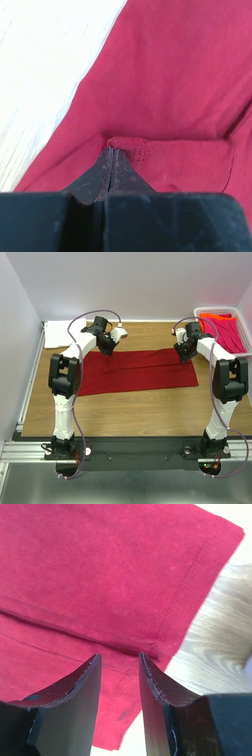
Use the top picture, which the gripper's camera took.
depth at the red fabric at (178, 90) ... 7.3 inches.
pixel (30, 20) → the red fabric at (178, 90) length ... 5.3 inches.
3D dist pixel (9, 169) to pixel (228, 130) ... 8.4 inches.
pixel (30, 20) z-depth ... 7.0 inches.
nearer to lens (pixel (9, 169) / pixel (121, 180)) ... Pixel (121, 180).
pixel (46, 104) depth ... 7.8 inches.
